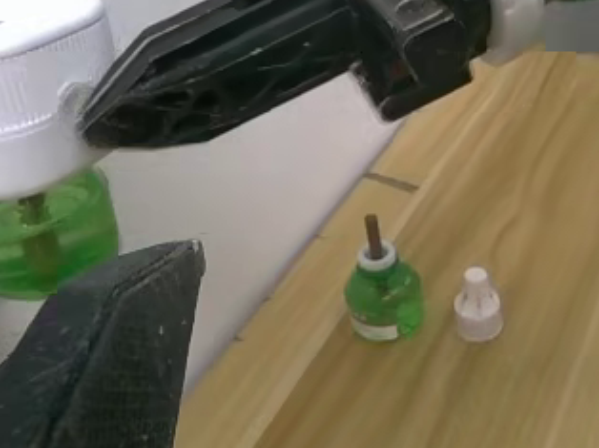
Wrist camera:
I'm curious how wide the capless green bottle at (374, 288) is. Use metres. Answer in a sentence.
It's about 0.04 m across.
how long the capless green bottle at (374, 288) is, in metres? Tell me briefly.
Around 0.07 m long.
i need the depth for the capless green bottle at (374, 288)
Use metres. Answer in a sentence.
The depth is 0.42 m.
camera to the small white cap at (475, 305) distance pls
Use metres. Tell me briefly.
Roughly 0.42 m.
